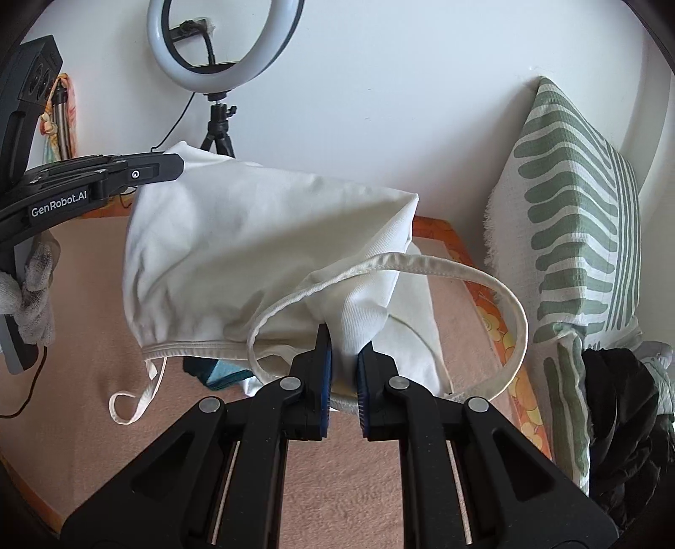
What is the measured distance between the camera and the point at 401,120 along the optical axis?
40.6 centimetres

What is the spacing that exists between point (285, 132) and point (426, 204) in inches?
12.89

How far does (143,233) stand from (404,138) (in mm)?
443

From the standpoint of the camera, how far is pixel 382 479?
182 mm

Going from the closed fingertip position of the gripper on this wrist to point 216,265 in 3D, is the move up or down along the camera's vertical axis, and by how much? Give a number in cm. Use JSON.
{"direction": "up", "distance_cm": 3.7}

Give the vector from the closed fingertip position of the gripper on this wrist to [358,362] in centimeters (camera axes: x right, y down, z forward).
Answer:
(0.6, -0.1, -3.7)

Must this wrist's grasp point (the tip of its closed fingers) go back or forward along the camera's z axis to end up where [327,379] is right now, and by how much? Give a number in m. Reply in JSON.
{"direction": "back", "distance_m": 0.048}

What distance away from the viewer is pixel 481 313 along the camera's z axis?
37.5cm

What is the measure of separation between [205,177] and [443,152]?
449 millimetres

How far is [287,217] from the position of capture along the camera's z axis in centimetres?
15.9

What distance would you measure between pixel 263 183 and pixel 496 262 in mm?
456

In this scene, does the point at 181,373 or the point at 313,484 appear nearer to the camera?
the point at 313,484

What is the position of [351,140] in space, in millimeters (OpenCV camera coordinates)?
(21, -227, 430)

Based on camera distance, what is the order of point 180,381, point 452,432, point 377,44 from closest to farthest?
point 452,432
point 180,381
point 377,44

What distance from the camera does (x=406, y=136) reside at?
42.7cm

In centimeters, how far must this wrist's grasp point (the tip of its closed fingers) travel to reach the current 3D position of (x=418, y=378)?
14.0

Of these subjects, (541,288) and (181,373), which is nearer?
(181,373)

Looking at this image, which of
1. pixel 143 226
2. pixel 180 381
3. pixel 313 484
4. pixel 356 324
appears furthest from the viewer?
pixel 180 381

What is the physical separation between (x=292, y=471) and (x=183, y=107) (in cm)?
55.0

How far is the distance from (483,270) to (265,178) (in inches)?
18.48

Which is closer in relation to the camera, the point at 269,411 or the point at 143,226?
the point at 269,411

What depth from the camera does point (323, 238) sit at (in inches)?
6.03

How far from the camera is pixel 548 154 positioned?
336mm

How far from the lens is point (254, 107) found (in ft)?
1.20

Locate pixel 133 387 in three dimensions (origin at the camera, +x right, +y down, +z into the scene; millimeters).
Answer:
(-218, 128, 187)

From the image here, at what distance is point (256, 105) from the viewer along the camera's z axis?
1.197 ft

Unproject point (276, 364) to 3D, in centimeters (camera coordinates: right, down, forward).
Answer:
(-3.3, 5.1, 12.7)
